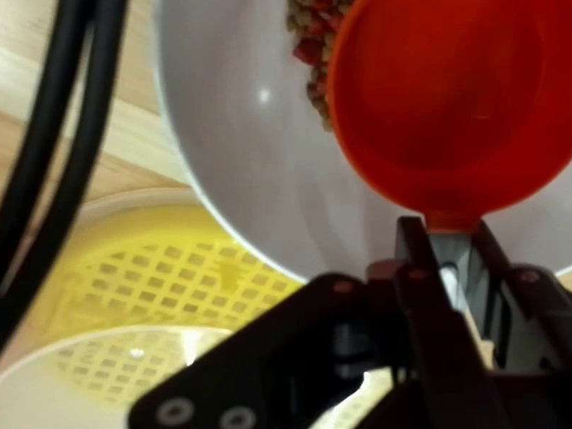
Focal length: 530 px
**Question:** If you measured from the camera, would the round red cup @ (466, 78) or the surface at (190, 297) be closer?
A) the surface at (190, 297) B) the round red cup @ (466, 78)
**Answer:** B

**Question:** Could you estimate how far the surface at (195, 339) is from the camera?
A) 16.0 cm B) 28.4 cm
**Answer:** B

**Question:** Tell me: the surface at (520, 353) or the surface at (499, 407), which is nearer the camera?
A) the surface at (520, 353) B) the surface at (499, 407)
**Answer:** B

